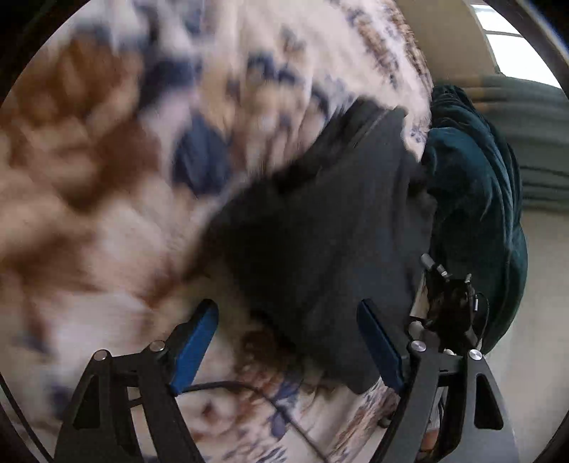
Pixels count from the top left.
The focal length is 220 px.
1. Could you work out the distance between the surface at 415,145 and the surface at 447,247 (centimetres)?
About 27.3 centimetres apart.
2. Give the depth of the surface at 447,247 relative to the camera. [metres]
0.440 metres from the camera.
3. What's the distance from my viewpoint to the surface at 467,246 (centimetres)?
About 40.4 centimetres from the camera.
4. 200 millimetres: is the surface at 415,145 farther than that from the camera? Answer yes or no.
yes
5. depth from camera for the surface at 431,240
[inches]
Roughly 18.4 inches from the viewpoint.
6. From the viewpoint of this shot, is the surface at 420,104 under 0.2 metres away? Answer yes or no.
no
